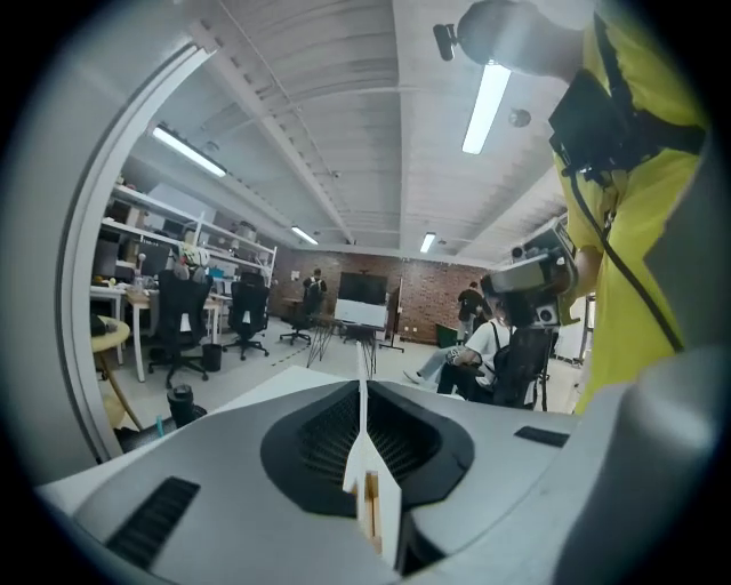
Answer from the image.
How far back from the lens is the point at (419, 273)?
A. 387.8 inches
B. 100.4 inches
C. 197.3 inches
C
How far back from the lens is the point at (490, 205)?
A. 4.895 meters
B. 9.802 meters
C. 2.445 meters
C
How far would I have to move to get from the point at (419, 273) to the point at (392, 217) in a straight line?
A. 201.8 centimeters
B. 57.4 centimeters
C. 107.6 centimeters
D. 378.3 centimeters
A
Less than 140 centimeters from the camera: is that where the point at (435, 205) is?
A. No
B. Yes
A
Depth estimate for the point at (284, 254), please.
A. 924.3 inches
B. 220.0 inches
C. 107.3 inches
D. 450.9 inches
B
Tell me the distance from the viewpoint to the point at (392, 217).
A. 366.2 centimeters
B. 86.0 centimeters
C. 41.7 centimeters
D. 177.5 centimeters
A
